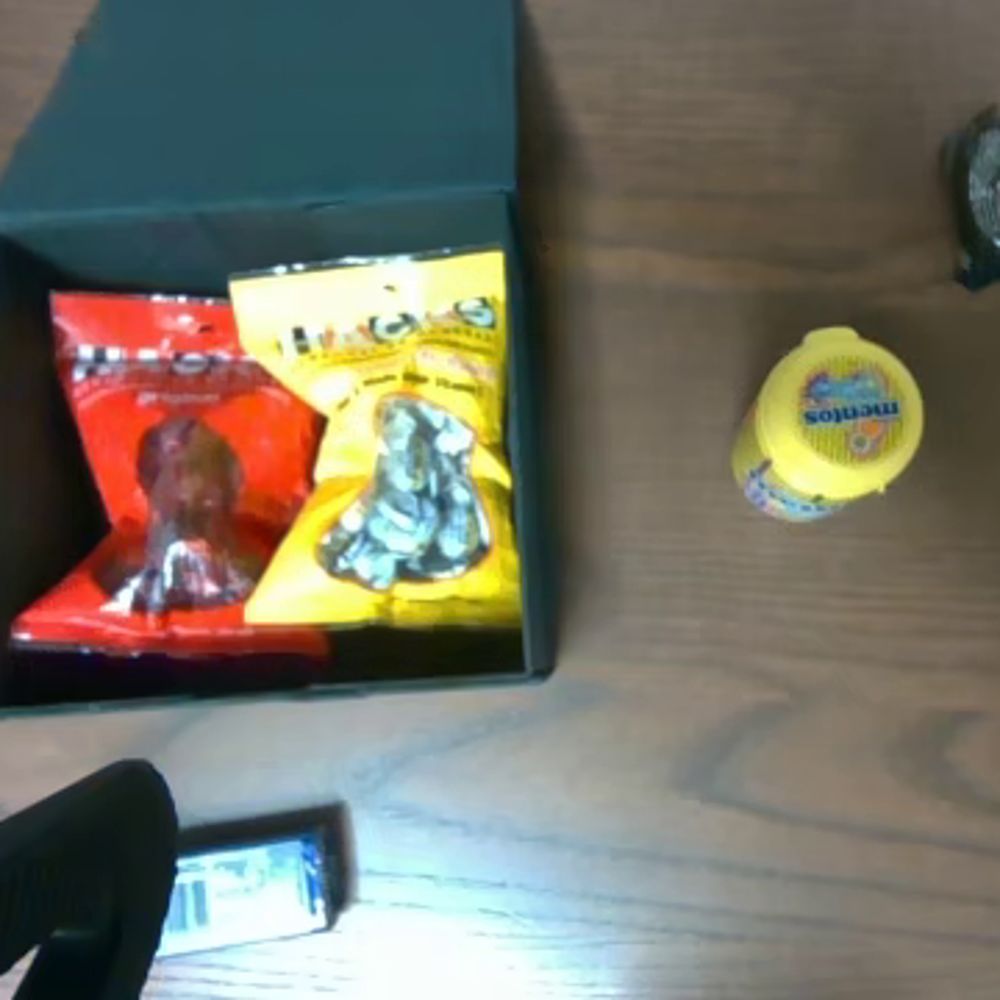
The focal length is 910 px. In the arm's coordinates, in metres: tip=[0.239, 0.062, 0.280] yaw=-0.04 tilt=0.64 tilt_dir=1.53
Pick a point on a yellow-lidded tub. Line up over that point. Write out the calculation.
Yellow-lidded tub: pixel (837, 418)
Going straight down, the gripper lands at: (607, 721)
Error right in the image ≈ 0.078 m
Error up in the image ≈ 0.103 m
Image right, in the arm's axes = (cos(yaw), sin(yaw)) = (cos(-0.04), sin(-0.04)) = (0.999, -0.040)
Image up, in the arm's axes = (-sin(yaw), cos(yaw)) = (0.040, 0.999)
Move = error right * image right + error up * image up = 0.078 * (0.999, -0.040) + 0.103 * (0.040, 0.999) = (0.082, 0.100) m
Target = tip + move = (0.239, 0.062) + (0.082, 0.100) = (0.321, 0.162) m
Distance to move = sqrt(0.082^2 + 0.100^2) = 0.129 m
Lined up before moving (within 0.02 m)? 0.129 >= 0.02, so no
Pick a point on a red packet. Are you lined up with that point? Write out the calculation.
Red packet: pixel (201, 434)
Going straight down, the gripper lands at: (607, 721)
Error right in the image ≈ -0.157 m
Error up in the image ≈ 0.109 m
Image right, in the arm's axes = (cos(yaw), sin(yaw)) = (cos(-0.04), sin(-0.04)) = (0.999, -0.040)
Image up, in the arm's axes = (-sin(yaw), cos(yaw)) = (0.040, 0.999)
Move = error right * image right + error up * image up = -0.157 * (0.999, -0.040) + 0.109 * (0.040, 0.999) = (-0.152, 0.115) m
Target = tip + move = (0.239, 0.062) + (-0.152, 0.115) = (0.087, 0.177) m
Distance to move = sqrt((-0.152)^2 + 0.115^2) = 0.191 m
Lined up (within 0.02 m)? 0.191 >= 0.02, so no
